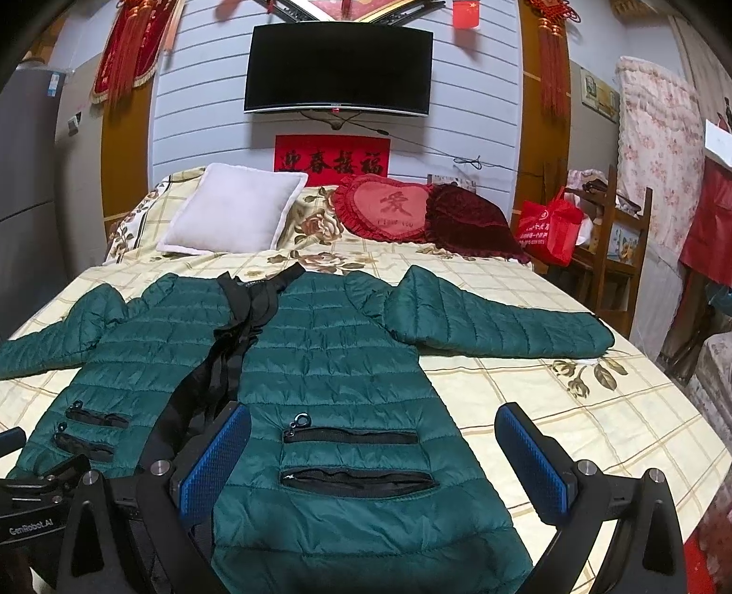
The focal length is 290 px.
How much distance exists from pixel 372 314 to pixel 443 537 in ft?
1.020

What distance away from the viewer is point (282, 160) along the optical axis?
3.753 feet

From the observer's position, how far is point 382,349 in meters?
0.348

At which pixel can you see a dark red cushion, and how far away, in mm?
(470,223), 1208 mm

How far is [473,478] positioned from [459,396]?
0.130 m

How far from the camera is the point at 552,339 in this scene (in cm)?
39.8

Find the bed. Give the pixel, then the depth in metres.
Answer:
(578, 412), 0.273 metres

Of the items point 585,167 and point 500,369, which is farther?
point 585,167

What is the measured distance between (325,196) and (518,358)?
3.318 ft

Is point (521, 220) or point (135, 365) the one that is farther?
point (521, 220)

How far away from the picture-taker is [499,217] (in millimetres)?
1276

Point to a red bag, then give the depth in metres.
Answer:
(550,228), 1.071 metres

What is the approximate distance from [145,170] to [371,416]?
1.483 m

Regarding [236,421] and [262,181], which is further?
[262,181]

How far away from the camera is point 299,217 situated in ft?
3.566

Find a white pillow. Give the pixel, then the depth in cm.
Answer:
[234, 209], 83.4 cm

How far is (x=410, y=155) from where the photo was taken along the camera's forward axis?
119.8 centimetres

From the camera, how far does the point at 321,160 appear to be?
3.838 ft

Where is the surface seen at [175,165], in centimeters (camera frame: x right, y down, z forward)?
(-87.9, -63.7, 104.7)

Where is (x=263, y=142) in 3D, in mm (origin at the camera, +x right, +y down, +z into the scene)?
(-442, -685, 1092)

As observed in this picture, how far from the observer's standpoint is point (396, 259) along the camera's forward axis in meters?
0.793

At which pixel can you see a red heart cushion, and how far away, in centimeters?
(390,209), 114.8 centimeters
